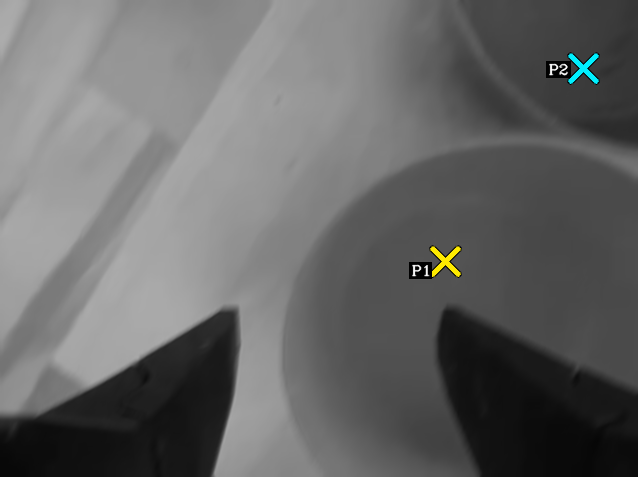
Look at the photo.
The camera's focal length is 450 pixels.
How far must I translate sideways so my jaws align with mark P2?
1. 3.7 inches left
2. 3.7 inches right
2.
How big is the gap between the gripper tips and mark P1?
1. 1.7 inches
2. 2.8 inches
2.
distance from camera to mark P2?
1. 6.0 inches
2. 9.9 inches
1.
